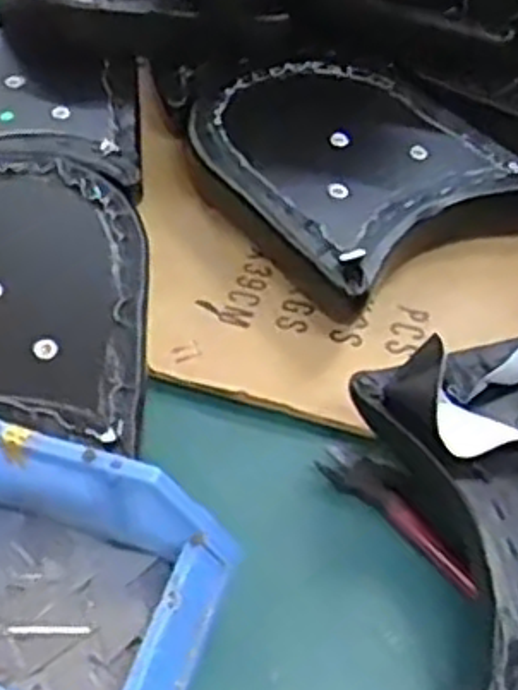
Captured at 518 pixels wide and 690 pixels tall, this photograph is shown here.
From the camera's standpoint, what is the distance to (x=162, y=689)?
430 millimetres

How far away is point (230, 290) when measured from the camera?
60.8cm

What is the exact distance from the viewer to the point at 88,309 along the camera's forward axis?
54.1 centimetres

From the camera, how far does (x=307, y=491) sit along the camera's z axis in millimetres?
531

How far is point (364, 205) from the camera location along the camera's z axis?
59.5 cm

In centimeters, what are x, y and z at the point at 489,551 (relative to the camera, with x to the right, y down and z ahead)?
(10.5, 9.3, 45.3)

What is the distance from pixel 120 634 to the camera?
476 millimetres

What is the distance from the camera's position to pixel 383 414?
1.636ft

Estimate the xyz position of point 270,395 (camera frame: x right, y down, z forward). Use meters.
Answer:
(0.006, 0.028, 0.561)

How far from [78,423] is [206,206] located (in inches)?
8.33

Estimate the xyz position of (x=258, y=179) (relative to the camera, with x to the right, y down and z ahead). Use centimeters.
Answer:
(-0.1, -10.5, 60.4)

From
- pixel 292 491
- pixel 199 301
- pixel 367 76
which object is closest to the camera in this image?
pixel 292 491

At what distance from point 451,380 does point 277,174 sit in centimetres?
18.9

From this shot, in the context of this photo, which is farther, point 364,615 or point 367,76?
point 367,76

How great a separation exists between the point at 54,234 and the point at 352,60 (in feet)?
0.916

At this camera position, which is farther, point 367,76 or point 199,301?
point 367,76

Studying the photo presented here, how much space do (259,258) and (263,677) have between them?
0.844 ft

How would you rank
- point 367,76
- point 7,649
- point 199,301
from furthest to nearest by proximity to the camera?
point 367,76 → point 199,301 → point 7,649

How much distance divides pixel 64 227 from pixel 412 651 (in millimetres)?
300

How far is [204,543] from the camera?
18.43 inches

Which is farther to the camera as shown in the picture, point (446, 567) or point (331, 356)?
point (331, 356)

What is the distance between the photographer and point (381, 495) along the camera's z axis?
528 mm

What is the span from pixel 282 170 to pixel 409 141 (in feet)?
0.314
